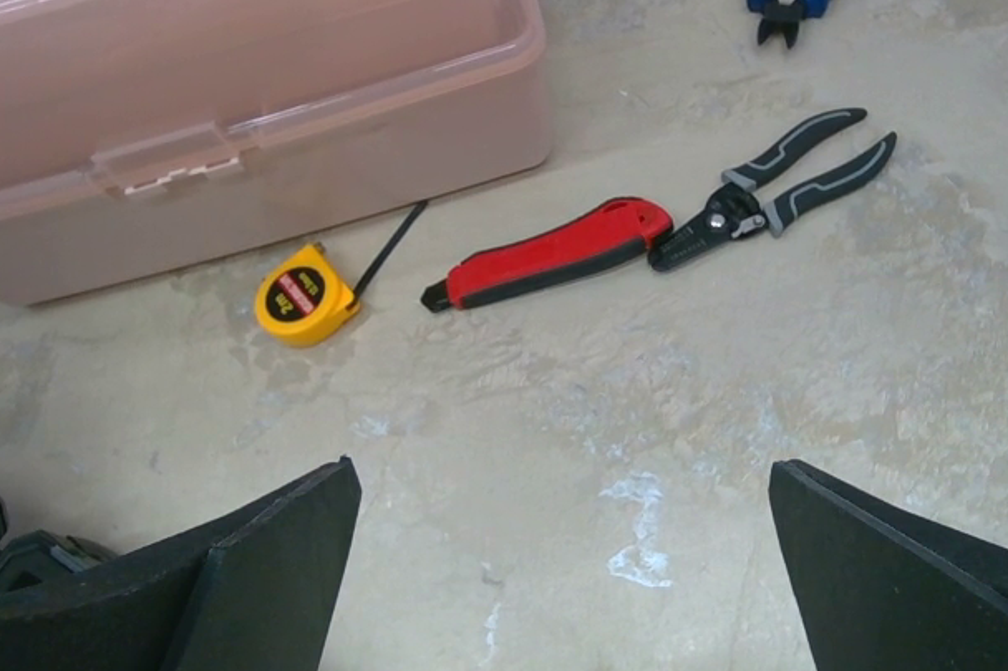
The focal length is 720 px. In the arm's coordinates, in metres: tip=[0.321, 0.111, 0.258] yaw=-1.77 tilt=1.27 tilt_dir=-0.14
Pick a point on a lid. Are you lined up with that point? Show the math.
Lid: pixel (72, 10)
Going straight down, the gripper lands at: (660, 618)
Offset right in the picture ≈ -0.238 m
Offset up in the picture ≈ 0.240 m
Picture right, in the arm's axes = (cos(yaw), sin(yaw)) = (cos(-1.77), sin(-1.77)) = (-0.198, -0.980)
Picture up, in the arm's axes = (-sin(yaw), cos(yaw)) = (0.980, -0.198)
Move = offset right × picture right + offset up × picture up = -0.238 × (-0.198, -0.980) + 0.240 × (0.980, -0.198) = (0.282, 0.186) m
Target = tip + move = (0.321, 0.111) + (0.282, 0.186) = (0.603, 0.297) m
Distance to move = √(0.282² + 0.186²) = 0.338 m
Lined up (within 0.02 m)? 0.338 ≥ 0.02, so no
